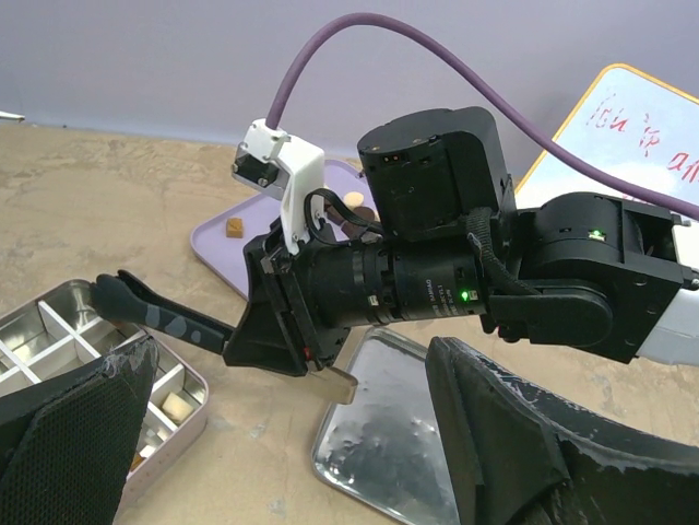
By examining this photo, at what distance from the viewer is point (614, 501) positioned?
6.5 cm

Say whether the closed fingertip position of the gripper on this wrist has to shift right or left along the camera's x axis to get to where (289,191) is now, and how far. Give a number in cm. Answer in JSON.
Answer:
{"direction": "left", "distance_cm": 2.1}

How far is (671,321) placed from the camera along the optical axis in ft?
0.76

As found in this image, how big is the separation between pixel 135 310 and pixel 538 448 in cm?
34.2

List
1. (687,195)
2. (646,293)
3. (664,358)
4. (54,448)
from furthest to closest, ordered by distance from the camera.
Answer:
(687,195)
(664,358)
(646,293)
(54,448)

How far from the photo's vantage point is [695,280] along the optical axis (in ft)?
0.72

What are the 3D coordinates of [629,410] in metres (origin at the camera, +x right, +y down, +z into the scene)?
(0.338, 0.179, 0.579)

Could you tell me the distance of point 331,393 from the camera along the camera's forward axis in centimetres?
36.3

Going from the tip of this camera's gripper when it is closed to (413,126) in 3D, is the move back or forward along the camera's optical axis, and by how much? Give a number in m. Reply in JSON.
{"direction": "forward", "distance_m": 0.100}

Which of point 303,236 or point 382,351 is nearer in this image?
point 303,236

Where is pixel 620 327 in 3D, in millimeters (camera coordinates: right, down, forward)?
(132, 32, 234)

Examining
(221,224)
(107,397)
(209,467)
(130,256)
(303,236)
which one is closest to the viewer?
(107,397)

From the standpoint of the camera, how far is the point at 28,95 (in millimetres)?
629

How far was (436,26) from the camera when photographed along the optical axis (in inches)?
26.23

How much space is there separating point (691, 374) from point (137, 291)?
0.71 metres

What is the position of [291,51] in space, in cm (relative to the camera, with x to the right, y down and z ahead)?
(-8.3, -29.4, 65.5)

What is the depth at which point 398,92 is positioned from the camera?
0.73 meters

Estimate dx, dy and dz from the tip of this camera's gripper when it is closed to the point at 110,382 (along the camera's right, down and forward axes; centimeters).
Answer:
(-4.3, 0.3, -3.6)

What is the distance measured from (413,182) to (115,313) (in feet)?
0.89

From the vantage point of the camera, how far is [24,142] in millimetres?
603

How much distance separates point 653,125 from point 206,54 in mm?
635

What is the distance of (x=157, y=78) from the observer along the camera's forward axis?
646 mm

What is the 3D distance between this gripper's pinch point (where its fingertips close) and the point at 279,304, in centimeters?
15.1

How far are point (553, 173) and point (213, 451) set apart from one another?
23.97 inches

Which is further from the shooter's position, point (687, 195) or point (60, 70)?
point (687, 195)

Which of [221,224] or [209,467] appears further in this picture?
[221,224]

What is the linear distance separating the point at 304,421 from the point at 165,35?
51.9 cm
